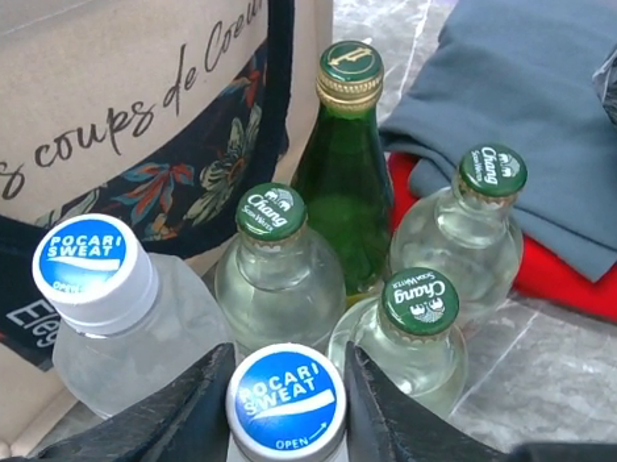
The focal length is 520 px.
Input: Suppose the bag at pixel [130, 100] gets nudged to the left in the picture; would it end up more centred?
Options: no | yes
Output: no
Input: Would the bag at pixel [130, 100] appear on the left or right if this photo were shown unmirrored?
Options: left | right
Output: left
